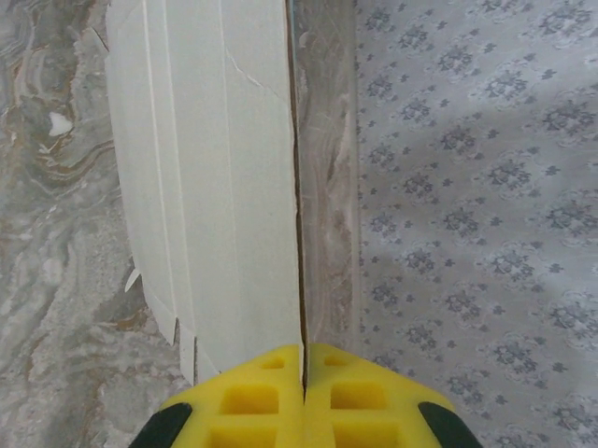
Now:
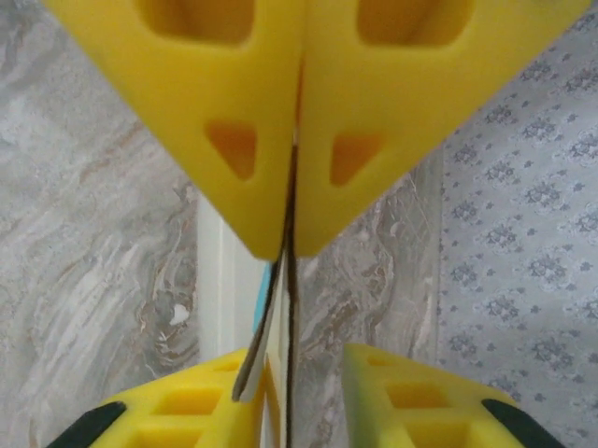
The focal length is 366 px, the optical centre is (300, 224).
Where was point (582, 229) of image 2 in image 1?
[488, 9]
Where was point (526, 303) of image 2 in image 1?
[436, 100]
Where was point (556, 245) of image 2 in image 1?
[464, 33]
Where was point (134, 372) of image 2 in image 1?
[17, 187]
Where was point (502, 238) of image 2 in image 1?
[414, 39]
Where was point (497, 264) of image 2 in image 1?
[410, 68]
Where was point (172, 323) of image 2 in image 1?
[52, 134]
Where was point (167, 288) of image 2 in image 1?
[34, 94]
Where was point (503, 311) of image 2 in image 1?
[416, 113]
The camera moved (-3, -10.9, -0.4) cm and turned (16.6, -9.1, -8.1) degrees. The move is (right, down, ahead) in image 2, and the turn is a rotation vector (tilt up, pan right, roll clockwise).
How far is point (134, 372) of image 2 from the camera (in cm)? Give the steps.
Match in image 1: (17, 187)
Lens distortion: small
With the camera's turn undone = (17, 187) rotated by (-16.6, 9.1, 8.1) degrees = (101, 260)
Parallax in y = 260 - 372 = -112 px
Pixels from centre = 260 - 224 = 36 px
Depth = (focal length × move down - pixels from centre × move ahead) / parallax = (366 × (-10.9) - 36 × (-0.4)) / (-112) = (-3989.4 - (-14.4)) / (-112) = -3975 / (-112) = 35.5 cm
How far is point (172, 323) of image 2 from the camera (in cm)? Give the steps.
Match in image 1: (52, 134)
Lens distortion: small
With the camera's turn undone = (52, 134) rotated by (-16.6, 9.1, 8.1) degrees = (142, 219)
Parallax in y = 219 - 323 = -104 px
Pixels from centre = 219 - 224 = -5 px
Depth = (focal length × move down - pixels from centre × move ahead) / parallax = (366 × (-10.9) - (-5) × (-0.4)) / (-104) = (-3989.4 - 2) / (-104) = -3991.4 / (-104) = 38.4 cm
